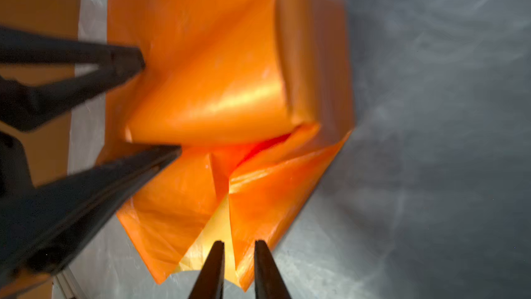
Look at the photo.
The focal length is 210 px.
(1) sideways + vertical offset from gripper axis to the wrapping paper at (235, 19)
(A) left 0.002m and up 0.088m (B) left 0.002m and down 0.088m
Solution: A
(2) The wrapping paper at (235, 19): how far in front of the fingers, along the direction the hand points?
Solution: 0.010m
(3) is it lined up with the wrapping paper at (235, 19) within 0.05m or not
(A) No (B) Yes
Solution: A
